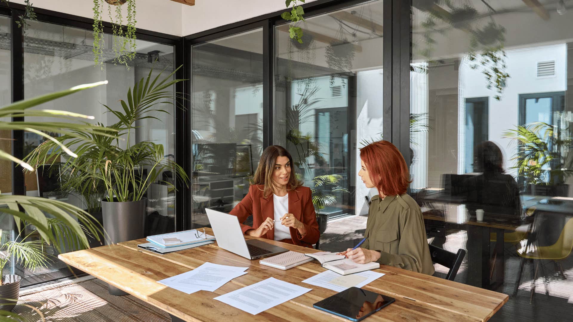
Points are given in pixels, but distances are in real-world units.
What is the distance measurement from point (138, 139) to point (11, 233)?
1.44 metres

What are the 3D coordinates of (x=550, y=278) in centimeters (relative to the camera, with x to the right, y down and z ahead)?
(152, 68, 250)

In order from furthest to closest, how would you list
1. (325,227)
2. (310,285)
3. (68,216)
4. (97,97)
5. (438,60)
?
(97,97) → (325,227) → (438,60) → (310,285) → (68,216)

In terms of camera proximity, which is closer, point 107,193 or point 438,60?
point 438,60

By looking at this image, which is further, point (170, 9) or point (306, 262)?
point (170, 9)

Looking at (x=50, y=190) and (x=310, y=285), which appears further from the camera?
(x=50, y=190)

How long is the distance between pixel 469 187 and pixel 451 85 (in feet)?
2.24

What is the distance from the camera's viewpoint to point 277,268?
2035 millimetres

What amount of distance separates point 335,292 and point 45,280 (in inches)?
132

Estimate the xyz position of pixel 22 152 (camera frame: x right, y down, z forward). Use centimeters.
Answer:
(-229, -8, 378)

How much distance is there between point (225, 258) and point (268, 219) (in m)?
0.42

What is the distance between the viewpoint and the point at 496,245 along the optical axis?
270 cm

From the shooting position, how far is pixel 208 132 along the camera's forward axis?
15.2 feet

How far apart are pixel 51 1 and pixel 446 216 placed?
3759 mm

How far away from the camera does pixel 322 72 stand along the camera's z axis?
3.58 m

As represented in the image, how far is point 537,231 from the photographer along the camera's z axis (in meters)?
2.56

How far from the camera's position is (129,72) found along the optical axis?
4500mm

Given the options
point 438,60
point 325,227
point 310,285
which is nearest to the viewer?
point 310,285

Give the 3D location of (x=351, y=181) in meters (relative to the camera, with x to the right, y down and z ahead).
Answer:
(0.51, 0.16, 3.43)

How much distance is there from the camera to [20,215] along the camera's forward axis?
80 centimetres

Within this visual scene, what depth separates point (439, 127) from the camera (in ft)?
9.61

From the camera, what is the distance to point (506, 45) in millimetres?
2668

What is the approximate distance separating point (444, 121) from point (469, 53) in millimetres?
455
